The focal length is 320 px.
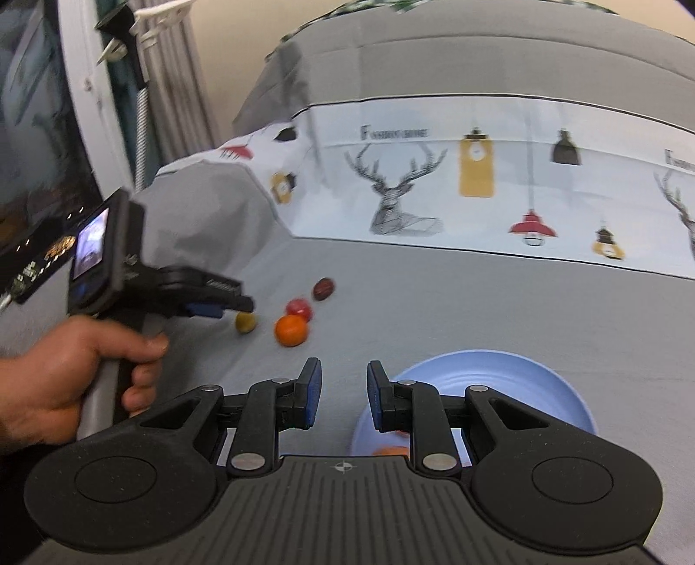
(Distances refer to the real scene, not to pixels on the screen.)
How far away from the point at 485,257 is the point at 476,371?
0.224m

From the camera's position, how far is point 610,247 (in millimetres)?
397

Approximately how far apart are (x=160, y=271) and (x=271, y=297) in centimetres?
23.4

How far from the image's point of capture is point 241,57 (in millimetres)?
785

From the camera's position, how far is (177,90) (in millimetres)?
790

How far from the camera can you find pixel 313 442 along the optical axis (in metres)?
0.266

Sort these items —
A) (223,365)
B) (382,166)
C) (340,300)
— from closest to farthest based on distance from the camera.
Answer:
(223,365)
(340,300)
(382,166)

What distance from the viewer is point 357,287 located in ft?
1.446

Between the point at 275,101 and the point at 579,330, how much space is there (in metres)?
0.809

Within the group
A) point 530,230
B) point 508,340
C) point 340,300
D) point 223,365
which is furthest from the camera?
point 530,230

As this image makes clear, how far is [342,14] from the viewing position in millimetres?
529

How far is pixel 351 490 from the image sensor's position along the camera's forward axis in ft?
0.167

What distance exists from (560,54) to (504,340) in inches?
21.44

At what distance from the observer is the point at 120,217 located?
19.5cm

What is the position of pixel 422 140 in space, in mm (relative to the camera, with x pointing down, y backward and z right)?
(-281, -552, 145)

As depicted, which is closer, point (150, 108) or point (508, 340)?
point (508, 340)

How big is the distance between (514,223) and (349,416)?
0.406 metres

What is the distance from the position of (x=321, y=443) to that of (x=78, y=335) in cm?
21.6

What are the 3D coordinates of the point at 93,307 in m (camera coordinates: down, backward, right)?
(0.012, -0.187, -0.185)

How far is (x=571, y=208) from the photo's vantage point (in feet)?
1.456

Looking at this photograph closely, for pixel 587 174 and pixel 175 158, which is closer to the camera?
pixel 587 174

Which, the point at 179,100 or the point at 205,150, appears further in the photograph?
the point at 205,150

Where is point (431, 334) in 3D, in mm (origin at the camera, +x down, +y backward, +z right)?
(48, -351, 95)
